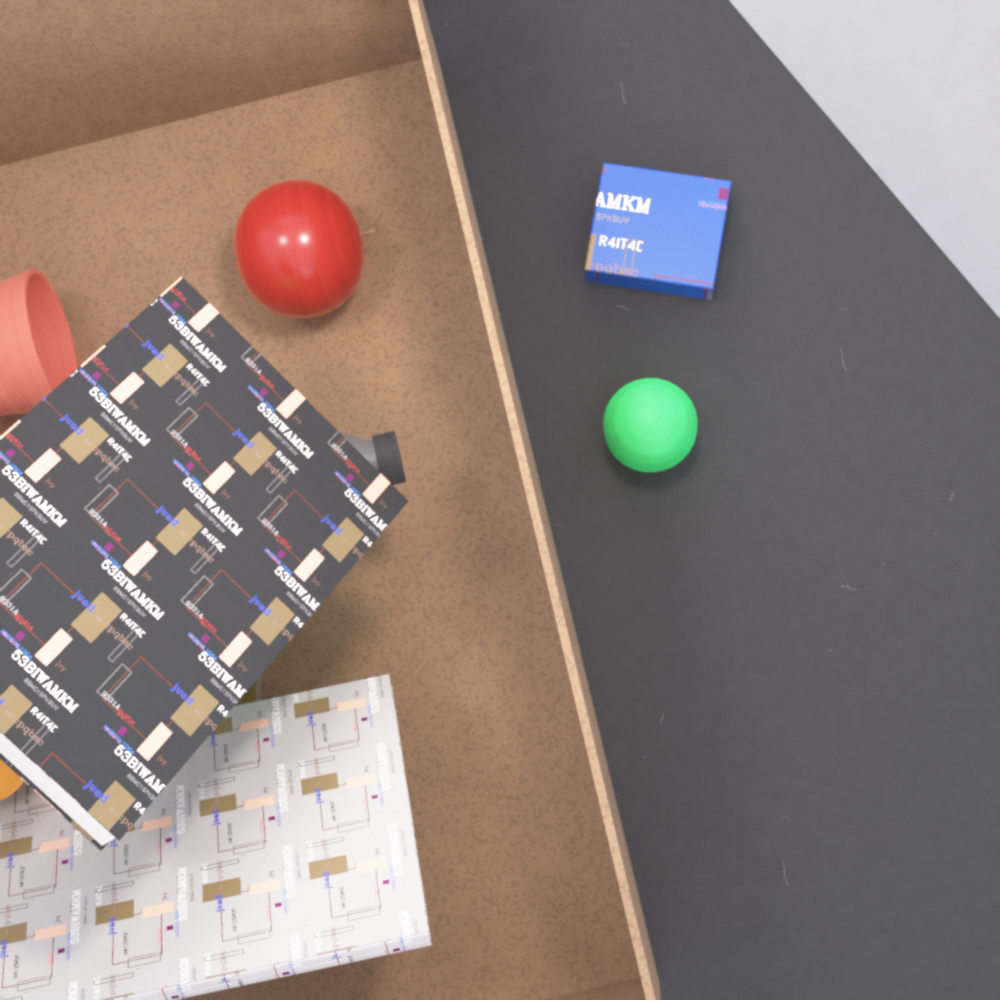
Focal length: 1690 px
Looking through the camera, the box at pixel (657, 231) is about 41.0 in away.
The distance from the camera to the ball at pixel (650, 425) is 39.1 in.
Of the book at pixel (161, 554) and the spot at pixel (256, 134), the camera is farther from the spot at pixel (256, 134).
By my estimate, the spot at pixel (186, 173) is 43.2 in from the camera.
The camera is separated from the spot at pixel (398, 30) by 41.3 in.
